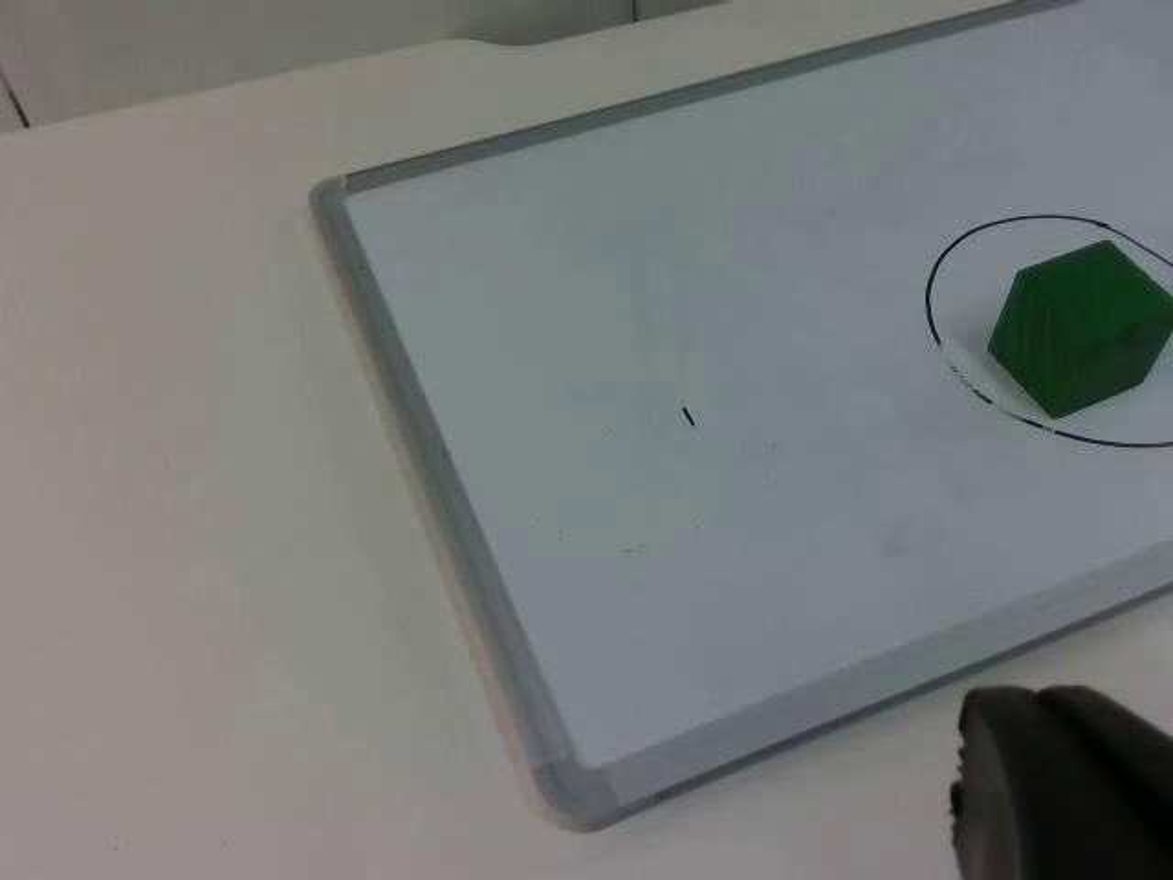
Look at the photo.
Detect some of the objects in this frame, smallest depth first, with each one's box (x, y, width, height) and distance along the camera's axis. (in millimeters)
1. green block: [988, 242, 185, 176], 471 mm
2. whiteboard: [315, 0, 858, 827], 490 mm

